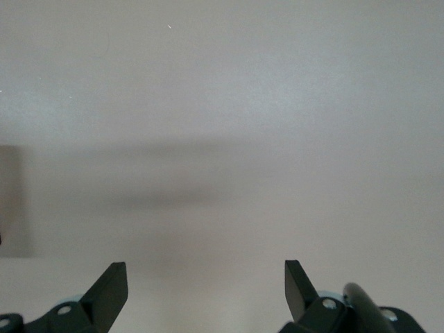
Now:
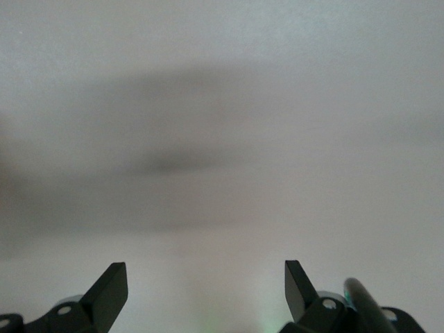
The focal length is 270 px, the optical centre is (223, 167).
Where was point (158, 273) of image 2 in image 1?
[141, 293]
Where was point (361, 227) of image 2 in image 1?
[312, 257]
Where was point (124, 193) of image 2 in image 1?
[123, 218]
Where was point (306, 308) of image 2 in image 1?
on the gripper
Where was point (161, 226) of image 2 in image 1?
[150, 248]
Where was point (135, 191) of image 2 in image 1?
[133, 216]
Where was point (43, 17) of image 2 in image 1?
[89, 87]
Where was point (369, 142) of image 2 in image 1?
[312, 187]
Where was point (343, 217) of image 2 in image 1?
[297, 247]
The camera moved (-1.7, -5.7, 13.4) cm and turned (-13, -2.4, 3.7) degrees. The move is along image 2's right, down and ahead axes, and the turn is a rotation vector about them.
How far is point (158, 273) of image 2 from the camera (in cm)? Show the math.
In image 1: (141, 293)
Lens distortion: small
With the camera's turn undone = (141, 293) rotated by (13, 2.4, -3.7) degrees = (165, 228)
Parallax in y = 228 - 273 = -45 px
Pixels from centre = 228 - 167 = 61 px
Depth = (focal length * move down - pixels from centre * move ahead) / parallax = (270 * (-5.7) - 61 * 13.4) / (-45) = (-1539 - 817.4) / (-45) = -2356.4 / (-45) = 52.4 cm
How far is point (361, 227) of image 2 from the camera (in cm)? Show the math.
In image 1: (312, 257)
Lens distortion: small
With the camera's turn undone = (312, 257) rotated by (13, 2.4, -3.7) degrees = (324, 188)
Parallax in y = 188 - 227 = -39 px
Pixels from centre = 188 - 167 = 21 px
Depth = (focal length * move down - pixels from centre * move ahead) / parallax = (270 * (-5.7) - 21 * 13.4) / (-39) = (-1539 - 281.4) / (-39) = -1820.4 / (-39) = 46.7 cm
